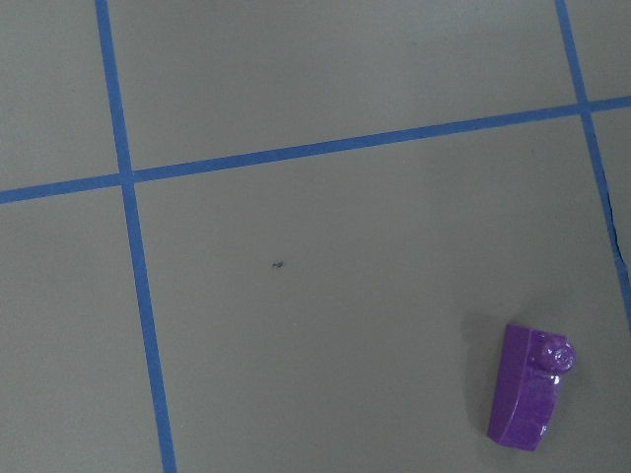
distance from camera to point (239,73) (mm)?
386 mm
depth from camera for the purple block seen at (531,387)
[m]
0.345 m
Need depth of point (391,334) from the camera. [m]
0.377 m
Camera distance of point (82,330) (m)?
0.357 m
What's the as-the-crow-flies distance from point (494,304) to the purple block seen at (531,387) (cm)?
7.1 cm
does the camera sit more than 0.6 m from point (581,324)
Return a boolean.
false
